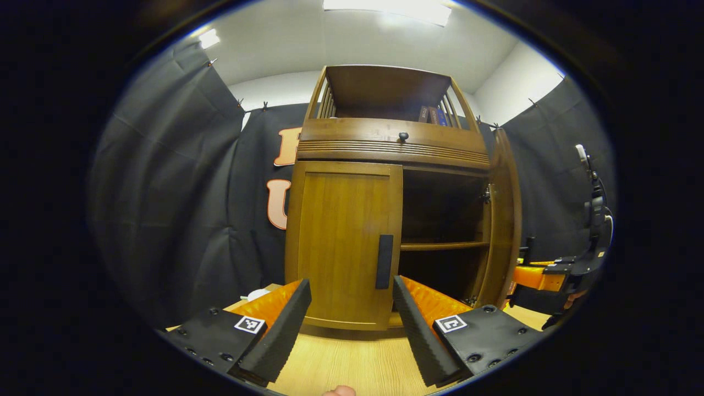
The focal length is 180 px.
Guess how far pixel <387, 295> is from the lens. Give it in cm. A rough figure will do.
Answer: Roughly 38 centimetres.
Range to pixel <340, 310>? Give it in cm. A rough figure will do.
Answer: Roughly 38 centimetres.
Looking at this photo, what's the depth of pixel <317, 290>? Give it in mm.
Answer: Roughly 395 millimetres.
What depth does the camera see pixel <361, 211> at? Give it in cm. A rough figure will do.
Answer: Roughly 41 centimetres.
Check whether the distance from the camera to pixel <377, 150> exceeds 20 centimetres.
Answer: Yes.
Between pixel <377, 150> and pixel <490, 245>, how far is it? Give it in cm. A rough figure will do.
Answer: Roughly 43 centimetres.
